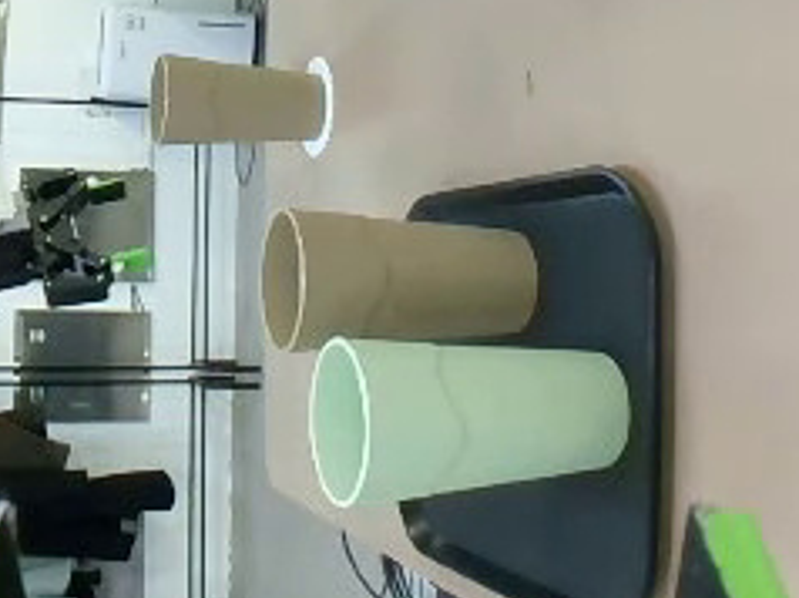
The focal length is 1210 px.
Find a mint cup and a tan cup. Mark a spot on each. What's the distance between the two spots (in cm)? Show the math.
Mint cup: at (407, 418), depth ~ 58.1 cm
Tan cup: at (340, 273), depth ~ 68.3 cm
Offset across the image ~ 7.1 cm
Depth offset = 68.3 - 58.1 = 10.2 cm
Distance = sqrt(offset across the image**2 + depth offset**2) = sqrt(7.1**2 + 10.2**2) = 12.4 cm
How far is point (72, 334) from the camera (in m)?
4.530
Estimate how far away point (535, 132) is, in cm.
75.3
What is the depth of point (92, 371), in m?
4.533
